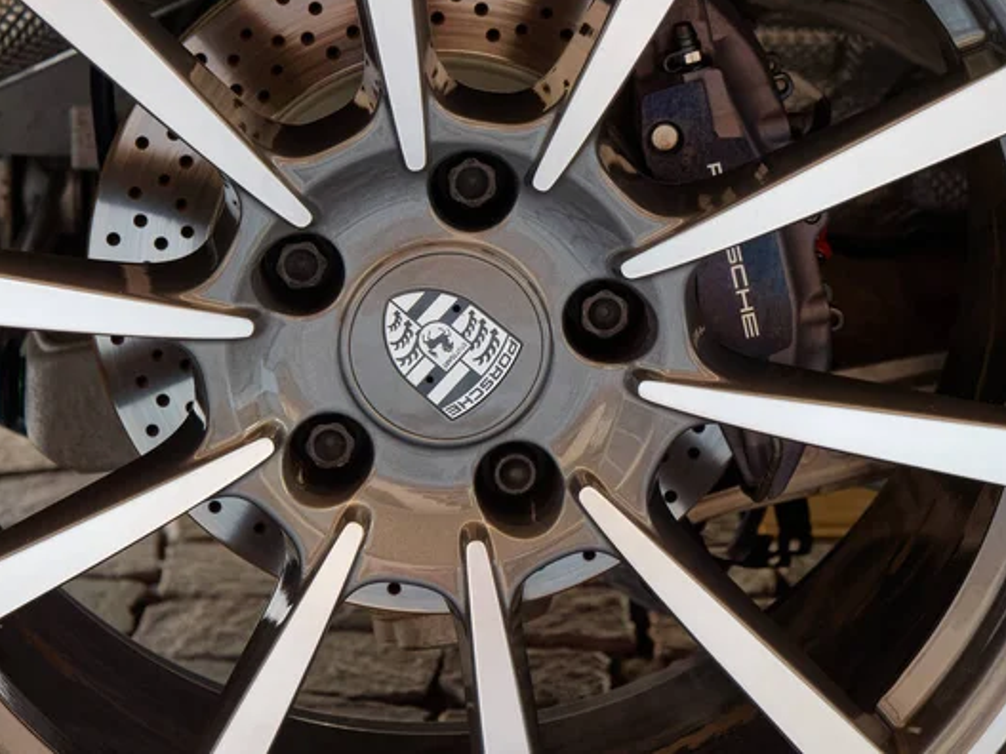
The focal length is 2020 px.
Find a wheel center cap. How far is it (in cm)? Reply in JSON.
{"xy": [446, 345], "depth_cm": 82.2}
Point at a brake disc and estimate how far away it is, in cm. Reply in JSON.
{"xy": [307, 82], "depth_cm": 89.7}
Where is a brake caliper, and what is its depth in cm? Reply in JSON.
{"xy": [721, 138], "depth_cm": 87.8}
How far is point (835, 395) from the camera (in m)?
0.797
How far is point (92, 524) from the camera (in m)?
0.789
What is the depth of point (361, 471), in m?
0.840
